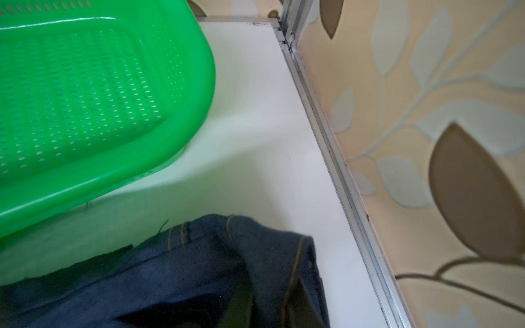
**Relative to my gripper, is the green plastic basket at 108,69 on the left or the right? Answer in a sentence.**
Relative to the end effector, the green plastic basket at 108,69 falls on the left.

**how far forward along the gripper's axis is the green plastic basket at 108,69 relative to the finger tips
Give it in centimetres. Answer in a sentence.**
The remaining forward travel before the fingers are even with the green plastic basket at 108,69 is 15.9 centimetres.

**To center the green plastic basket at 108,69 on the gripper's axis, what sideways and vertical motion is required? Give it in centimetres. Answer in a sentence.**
The alignment correction needed for the green plastic basket at 108,69 in gripper coordinates is 17.1 centimetres left and 8.0 centimetres up.

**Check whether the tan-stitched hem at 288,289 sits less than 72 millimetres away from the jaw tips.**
yes

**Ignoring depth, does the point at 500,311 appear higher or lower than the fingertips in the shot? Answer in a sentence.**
In the shot, the point at 500,311 appears lower than the fingertips.

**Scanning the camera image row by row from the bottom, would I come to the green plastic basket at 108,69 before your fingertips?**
No.

